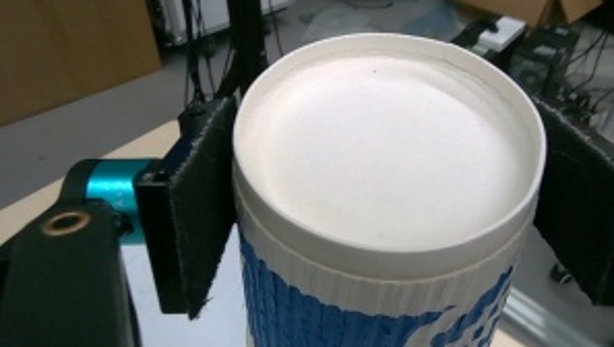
how far the spot at pixel (79, 108) from the spot at pixel (550, 89)
Use cm.
184 centimeters
distance camera the spot at pixel (158, 137)
Use cm.
73 centimeters
I want the one farther from the camera, the spot at pixel (79, 108) or the spot at pixel (174, 228).
the spot at pixel (79, 108)
is the spot at pixel (311, 29) closer than 120 centimeters to the camera
no
Could you estimate how far the spot at pixel (141, 118) is from the camera, in cm?
182 centimeters
